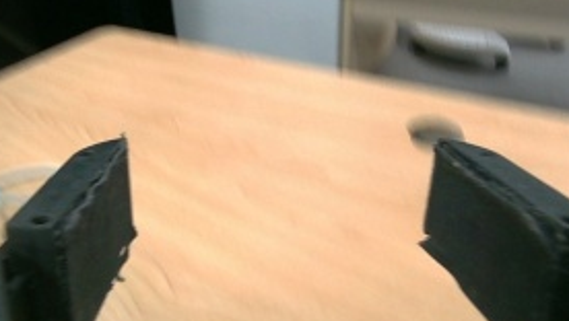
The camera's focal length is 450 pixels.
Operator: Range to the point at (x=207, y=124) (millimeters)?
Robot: 459 mm
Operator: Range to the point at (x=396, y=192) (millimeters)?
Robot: 366 mm
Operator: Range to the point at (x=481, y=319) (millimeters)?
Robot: 274 mm
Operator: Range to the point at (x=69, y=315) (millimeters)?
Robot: 67 mm
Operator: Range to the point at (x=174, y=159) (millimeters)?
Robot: 411 mm
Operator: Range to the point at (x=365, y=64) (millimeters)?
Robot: 1700 mm
